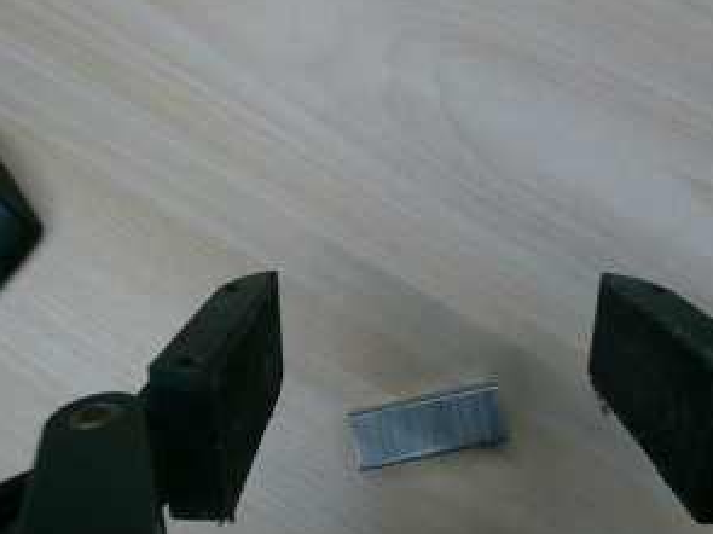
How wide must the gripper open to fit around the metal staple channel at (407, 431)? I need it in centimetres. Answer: That'd be about 1.1 cm.
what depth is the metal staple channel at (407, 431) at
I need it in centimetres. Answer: Roughly 11.5 cm from the viewpoint.
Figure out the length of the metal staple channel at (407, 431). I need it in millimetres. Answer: 33 mm end to end.
